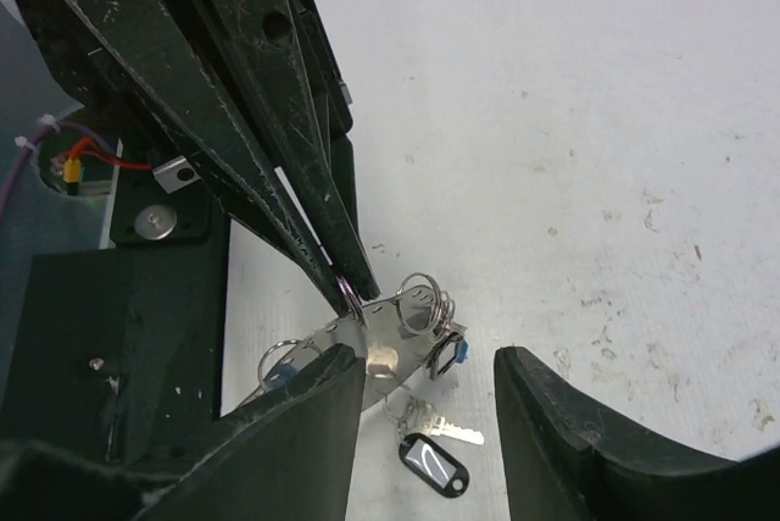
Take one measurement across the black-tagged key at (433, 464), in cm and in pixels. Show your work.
Physical size ≈ 4.8 cm
Edge pixels: (403, 440), (465, 490)
Size in pixels = √((465 − 403)² + (490 − 440)²) = 80 px
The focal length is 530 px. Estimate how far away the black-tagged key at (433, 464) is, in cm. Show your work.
Distance = focal length × physical size / size in pixels = 530 × 4.8 / 80 = 31.8 cm
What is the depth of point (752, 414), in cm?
34.5
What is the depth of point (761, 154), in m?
0.43
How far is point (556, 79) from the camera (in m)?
0.46
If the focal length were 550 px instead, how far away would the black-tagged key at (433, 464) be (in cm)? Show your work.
Distance = focal length × physical size / size in pixels = 550 × 4.8 / 80 = 33.0 cm
